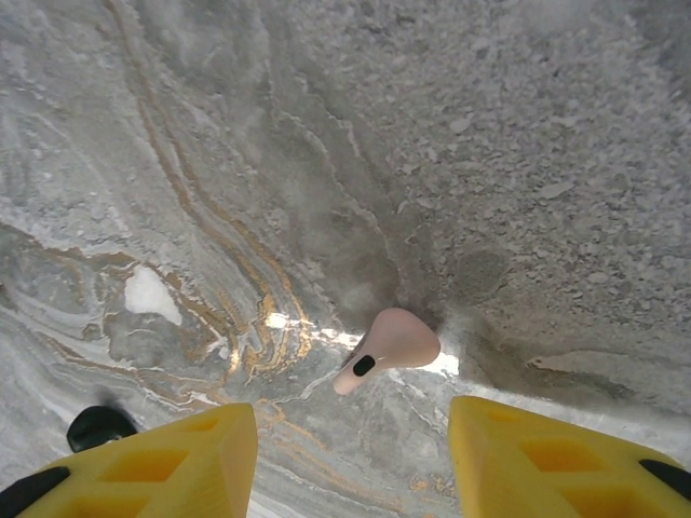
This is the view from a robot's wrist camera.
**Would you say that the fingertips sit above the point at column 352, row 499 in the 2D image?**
yes

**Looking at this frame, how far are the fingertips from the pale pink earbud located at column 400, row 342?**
approximately 0.8 inches

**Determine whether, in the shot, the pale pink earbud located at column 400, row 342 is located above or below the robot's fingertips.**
above

